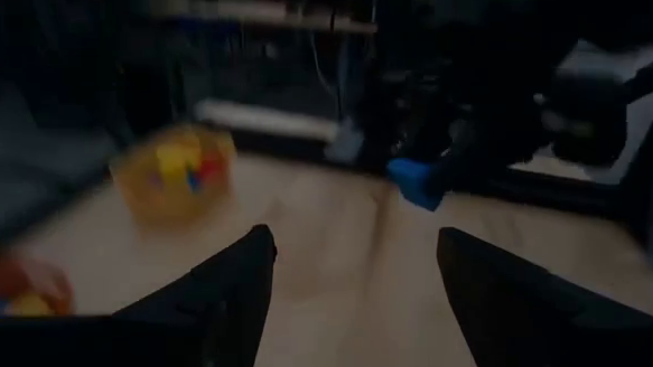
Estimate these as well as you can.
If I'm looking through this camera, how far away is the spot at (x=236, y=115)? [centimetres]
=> 75.7
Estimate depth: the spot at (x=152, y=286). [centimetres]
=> 36.5
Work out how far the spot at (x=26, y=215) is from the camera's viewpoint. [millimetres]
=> 421
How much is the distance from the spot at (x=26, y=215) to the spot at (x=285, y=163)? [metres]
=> 0.343
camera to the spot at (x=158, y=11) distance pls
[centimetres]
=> 291.7
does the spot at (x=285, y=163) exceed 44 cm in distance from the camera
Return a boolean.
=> true
